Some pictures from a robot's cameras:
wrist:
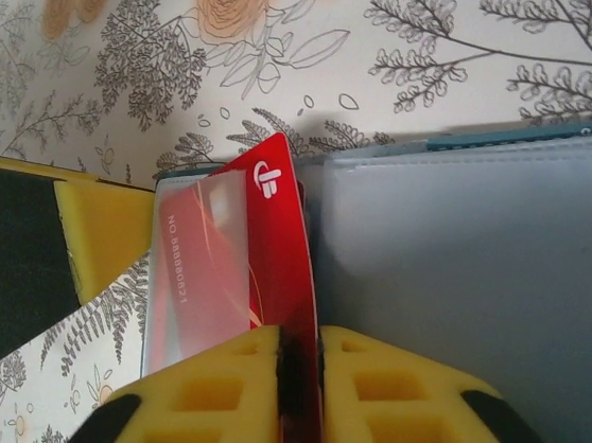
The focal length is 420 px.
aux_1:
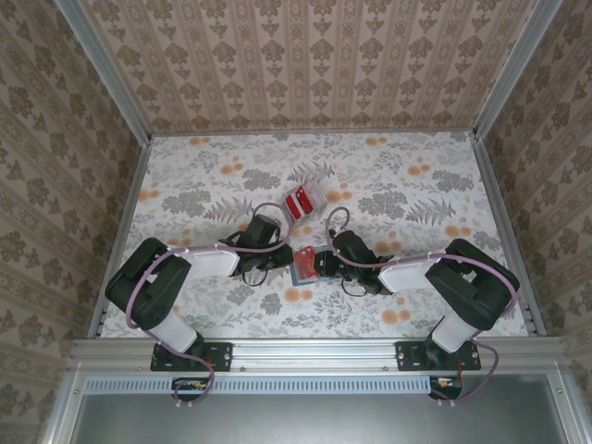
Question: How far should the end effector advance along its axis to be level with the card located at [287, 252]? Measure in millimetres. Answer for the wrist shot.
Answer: Ignoring sideways offset, the card located at [287, 252] is ahead of the fingertips along the tool axis by 11 millimetres.

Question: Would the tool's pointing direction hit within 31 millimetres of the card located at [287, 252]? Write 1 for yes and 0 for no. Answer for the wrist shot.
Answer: 1

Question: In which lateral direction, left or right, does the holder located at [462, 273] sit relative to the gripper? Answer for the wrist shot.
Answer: For alignment with the holder located at [462, 273], the direction of travel is right.

